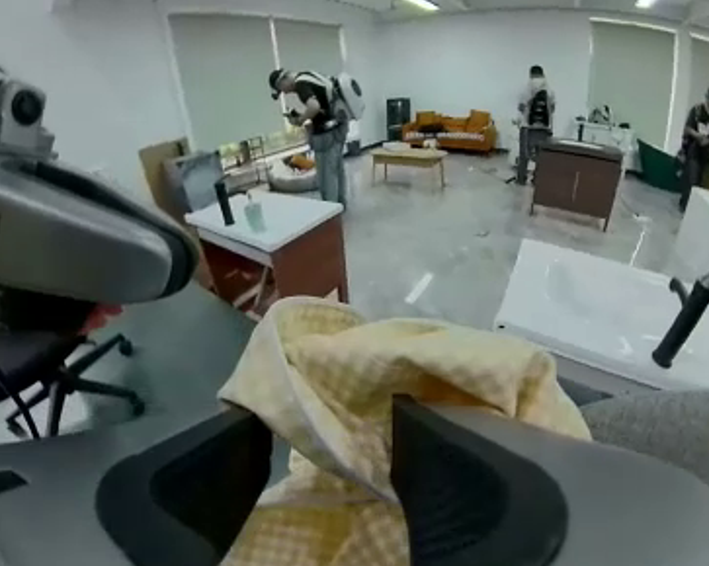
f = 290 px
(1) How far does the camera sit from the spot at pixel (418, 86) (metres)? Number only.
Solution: 4.86
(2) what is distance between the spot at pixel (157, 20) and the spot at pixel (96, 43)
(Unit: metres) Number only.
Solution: 0.72
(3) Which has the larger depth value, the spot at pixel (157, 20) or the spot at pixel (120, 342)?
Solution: spot at pixel (157, 20)
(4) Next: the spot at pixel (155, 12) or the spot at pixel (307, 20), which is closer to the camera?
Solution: spot at pixel (155, 12)
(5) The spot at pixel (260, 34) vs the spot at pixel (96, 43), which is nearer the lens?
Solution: spot at pixel (96, 43)
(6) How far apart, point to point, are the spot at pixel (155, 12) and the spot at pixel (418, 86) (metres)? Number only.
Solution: 4.52
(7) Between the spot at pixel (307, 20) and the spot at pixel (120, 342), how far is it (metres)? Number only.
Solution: 4.95
